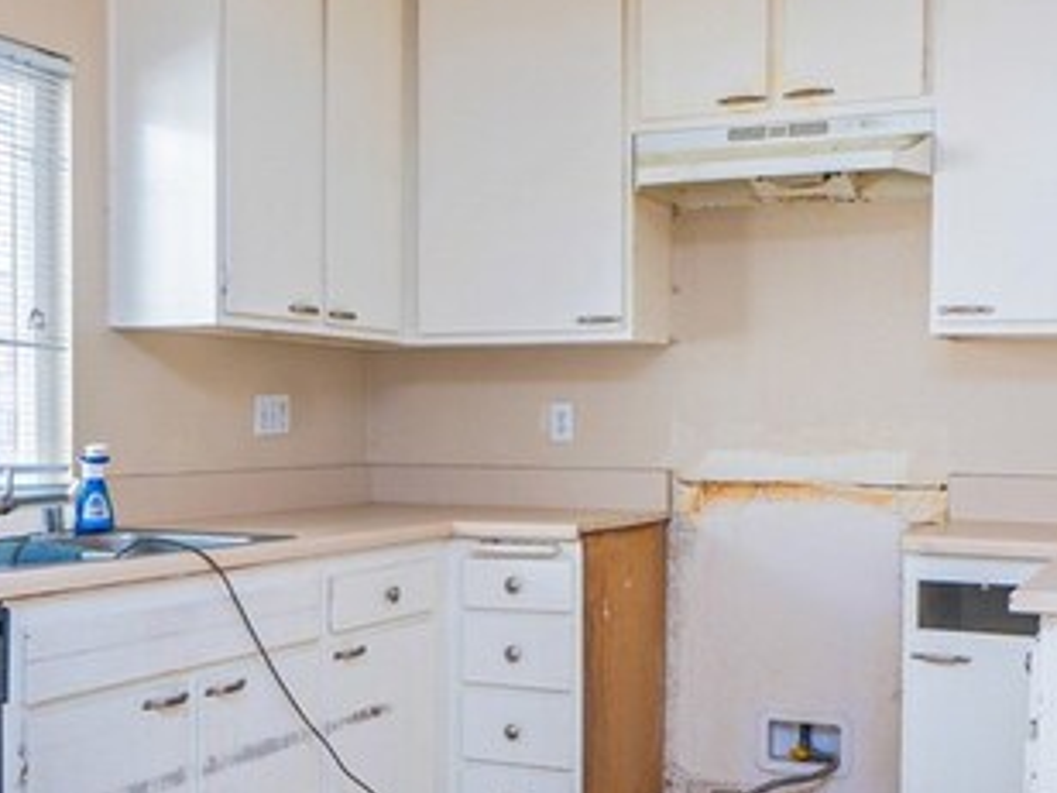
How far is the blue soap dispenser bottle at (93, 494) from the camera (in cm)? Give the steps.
Edge pixels: (90, 443), (94, 534)
Physical size ≈ 18.9 cm
Size in pixels = sqrt((94 - 90)^2 + (534 - 443)^2) = 91 px
Focal length ≈ 1360 px
Depth = focal length * physical size / size in pixels = 1360 * 18.9 / 91 = 282.5 cm
